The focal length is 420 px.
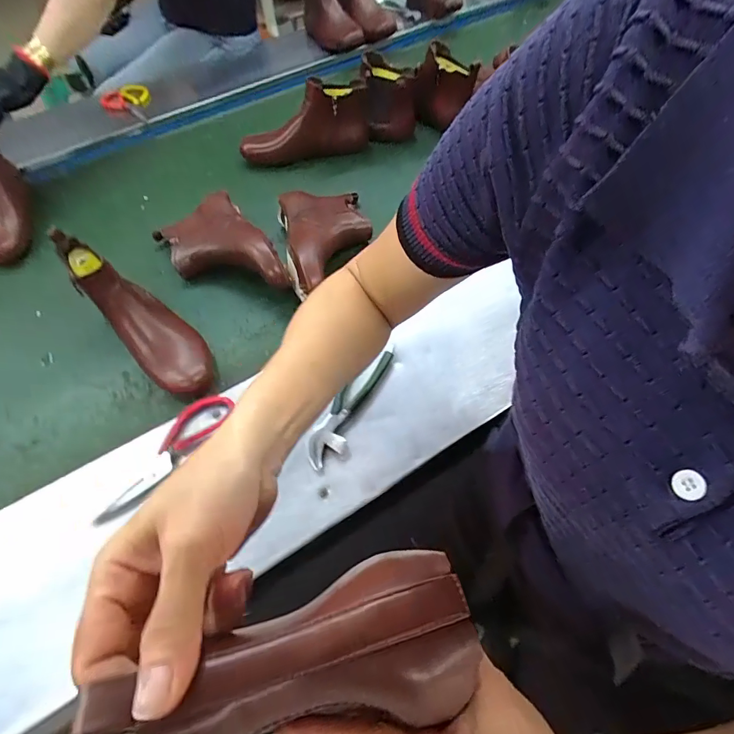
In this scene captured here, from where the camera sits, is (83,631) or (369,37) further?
(369,37)

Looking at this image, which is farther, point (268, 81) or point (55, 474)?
point (268, 81)

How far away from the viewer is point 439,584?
0.617ft

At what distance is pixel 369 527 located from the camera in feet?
1.582

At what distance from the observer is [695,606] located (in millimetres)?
186

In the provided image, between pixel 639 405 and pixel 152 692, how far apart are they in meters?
0.229

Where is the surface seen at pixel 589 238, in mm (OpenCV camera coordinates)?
(102, -59, 193)

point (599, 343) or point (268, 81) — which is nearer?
point (599, 343)

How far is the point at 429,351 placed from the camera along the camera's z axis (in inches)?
23.10

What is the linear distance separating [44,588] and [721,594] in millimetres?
582

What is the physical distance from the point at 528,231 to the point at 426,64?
0.776 m

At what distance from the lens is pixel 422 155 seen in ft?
2.828

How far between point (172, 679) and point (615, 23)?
12.24 inches

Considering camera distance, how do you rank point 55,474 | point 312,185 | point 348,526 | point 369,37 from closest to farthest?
point 348,526 → point 55,474 → point 312,185 → point 369,37

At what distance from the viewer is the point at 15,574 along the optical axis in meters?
0.459

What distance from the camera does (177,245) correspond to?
72.1 centimetres

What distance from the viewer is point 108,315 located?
582mm

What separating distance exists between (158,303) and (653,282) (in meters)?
0.619

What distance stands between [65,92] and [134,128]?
35.2 centimetres

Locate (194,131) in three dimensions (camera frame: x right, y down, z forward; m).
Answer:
(-0.407, -0.555, 0.989)

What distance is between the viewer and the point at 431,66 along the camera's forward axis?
818 millimetres

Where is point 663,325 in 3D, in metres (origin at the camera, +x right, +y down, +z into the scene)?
(0.127, -0.018, 0.180)

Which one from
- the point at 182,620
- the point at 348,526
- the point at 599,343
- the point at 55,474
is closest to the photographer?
the point at 182,620
